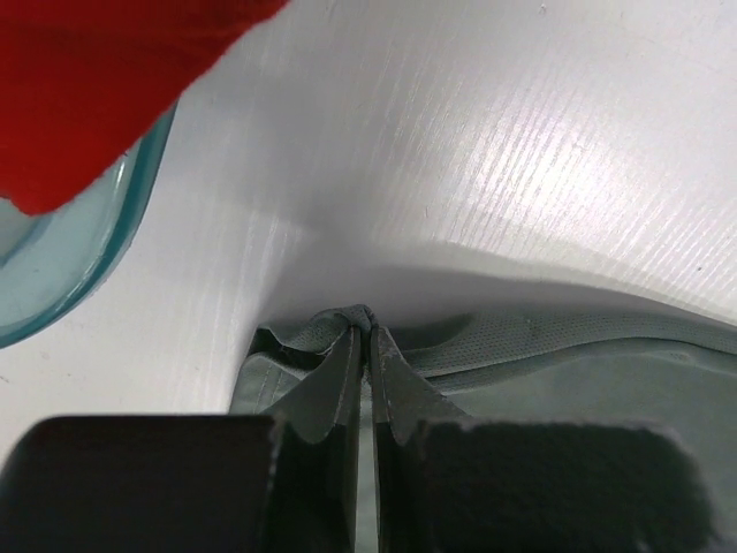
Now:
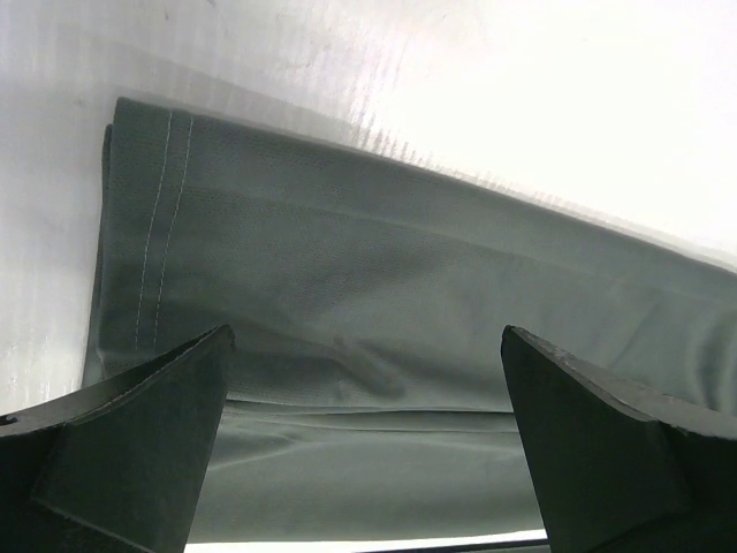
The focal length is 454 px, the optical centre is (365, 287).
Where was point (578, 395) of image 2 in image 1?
on the gripper
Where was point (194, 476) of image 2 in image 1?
on the gripper
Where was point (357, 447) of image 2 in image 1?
out of view
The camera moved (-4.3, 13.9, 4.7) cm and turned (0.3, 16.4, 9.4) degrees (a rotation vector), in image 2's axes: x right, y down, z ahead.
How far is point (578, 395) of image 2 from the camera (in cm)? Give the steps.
Same point in image 1: it moves with the camera, so can't triangulate
Depth ≈ 9.3 cm
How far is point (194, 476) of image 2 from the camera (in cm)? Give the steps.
Same point in image 1: it moves with the camera, so can't triangulate
Depth ≈ 11.7 cm
